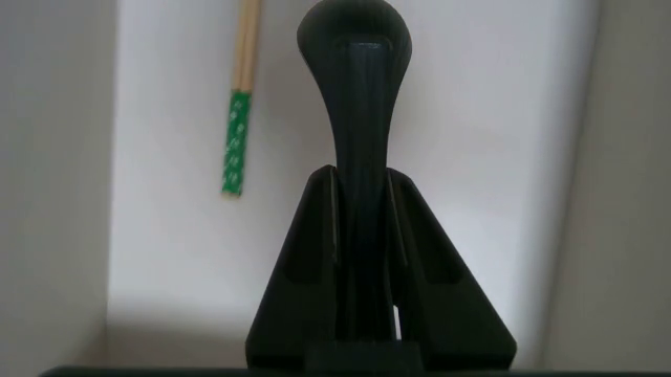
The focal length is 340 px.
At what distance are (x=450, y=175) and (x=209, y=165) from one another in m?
0.17

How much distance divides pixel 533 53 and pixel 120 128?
0.946 feet

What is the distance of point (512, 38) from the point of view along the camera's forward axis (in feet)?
0.74

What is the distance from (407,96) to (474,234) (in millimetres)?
112

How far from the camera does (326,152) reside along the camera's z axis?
24.0 centimetres

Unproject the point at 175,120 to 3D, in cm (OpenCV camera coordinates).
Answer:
(-11.1, -4.7, 23.7)

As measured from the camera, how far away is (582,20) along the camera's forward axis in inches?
8.74

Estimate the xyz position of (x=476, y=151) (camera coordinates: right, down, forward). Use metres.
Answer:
(0.101, -0.026, 0.241)

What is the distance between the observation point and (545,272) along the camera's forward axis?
25.7cm

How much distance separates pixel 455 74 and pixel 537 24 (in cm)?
6.0

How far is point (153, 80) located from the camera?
0.23 metres

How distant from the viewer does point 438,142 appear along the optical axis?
0.791 ft

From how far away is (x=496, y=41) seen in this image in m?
0.23

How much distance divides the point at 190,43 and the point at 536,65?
9.18 inches

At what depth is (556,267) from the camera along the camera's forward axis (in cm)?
25.3

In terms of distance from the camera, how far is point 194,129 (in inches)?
9.38

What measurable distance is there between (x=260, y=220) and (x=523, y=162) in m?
0.19

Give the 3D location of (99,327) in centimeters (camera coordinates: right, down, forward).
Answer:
(-17.7, 10.5, 25.4)
